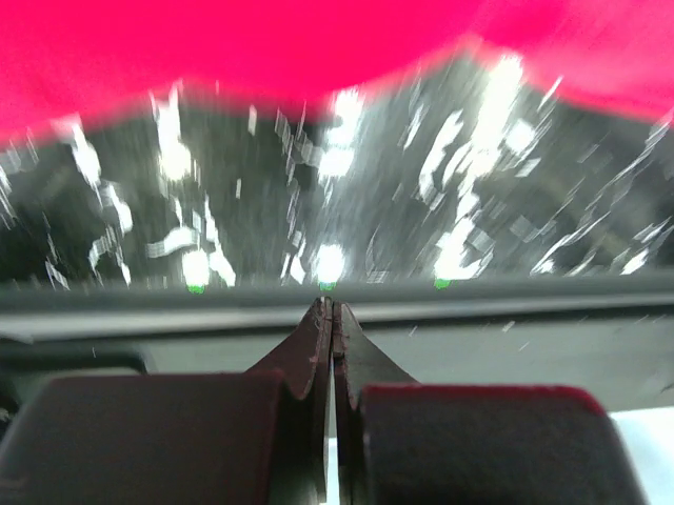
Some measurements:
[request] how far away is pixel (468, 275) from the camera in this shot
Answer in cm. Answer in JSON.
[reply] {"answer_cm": 22.2}
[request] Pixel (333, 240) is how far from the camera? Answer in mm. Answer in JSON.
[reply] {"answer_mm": 194}
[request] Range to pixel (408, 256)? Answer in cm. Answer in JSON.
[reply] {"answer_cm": 20.7}
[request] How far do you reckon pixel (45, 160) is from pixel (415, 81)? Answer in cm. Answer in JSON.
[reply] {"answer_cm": 14.1}
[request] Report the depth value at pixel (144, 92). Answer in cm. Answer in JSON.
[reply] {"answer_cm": 14.1}
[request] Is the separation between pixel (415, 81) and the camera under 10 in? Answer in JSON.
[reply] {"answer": true}
